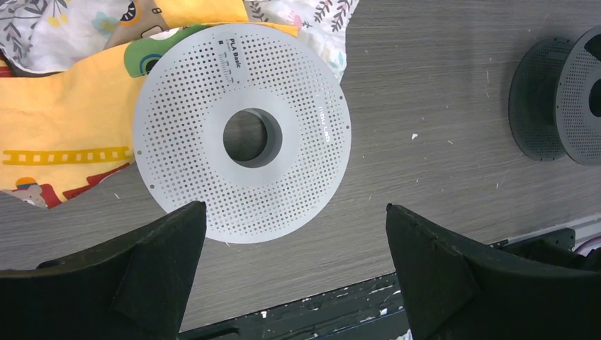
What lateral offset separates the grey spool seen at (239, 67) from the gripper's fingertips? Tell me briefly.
2.0 inches to the left or so.
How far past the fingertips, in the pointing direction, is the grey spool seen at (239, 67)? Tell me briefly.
6.3 inches.
